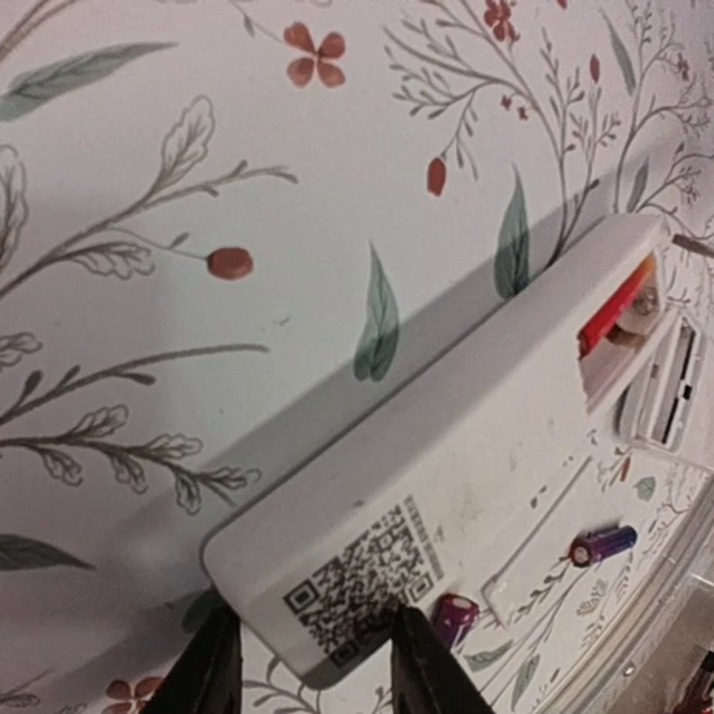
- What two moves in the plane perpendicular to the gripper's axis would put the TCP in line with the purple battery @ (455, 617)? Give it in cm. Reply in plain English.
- It's 3.8 cm right and 3.1 cm down.
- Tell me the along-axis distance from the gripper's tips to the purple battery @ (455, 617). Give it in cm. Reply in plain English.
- I'd say 2.5 cm.
